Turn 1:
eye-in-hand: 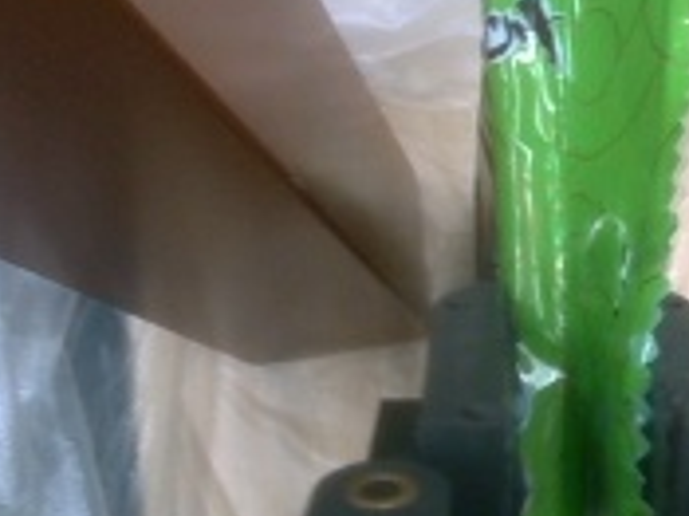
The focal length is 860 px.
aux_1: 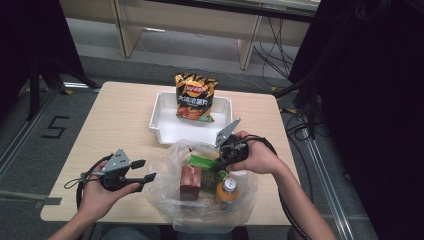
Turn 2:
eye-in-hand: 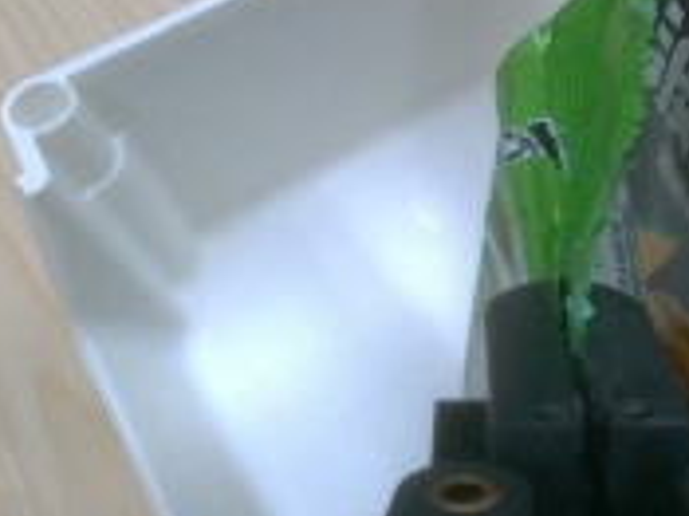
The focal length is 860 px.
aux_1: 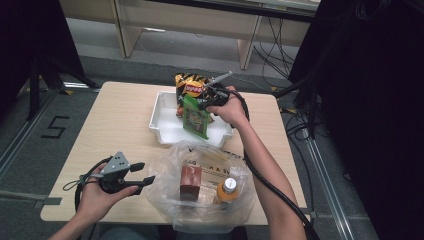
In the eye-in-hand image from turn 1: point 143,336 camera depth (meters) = 0.253
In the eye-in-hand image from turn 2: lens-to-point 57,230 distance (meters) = 0.231
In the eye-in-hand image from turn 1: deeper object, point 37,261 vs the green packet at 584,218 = point 37,261
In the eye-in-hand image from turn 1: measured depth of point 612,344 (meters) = 0.081
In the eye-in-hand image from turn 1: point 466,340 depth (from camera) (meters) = 0.089
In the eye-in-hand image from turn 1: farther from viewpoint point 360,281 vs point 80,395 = point 80,395
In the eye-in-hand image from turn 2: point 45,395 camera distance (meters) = 0.285
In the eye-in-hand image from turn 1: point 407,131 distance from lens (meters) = 0.245
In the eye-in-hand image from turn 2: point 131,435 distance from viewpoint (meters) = 0.242
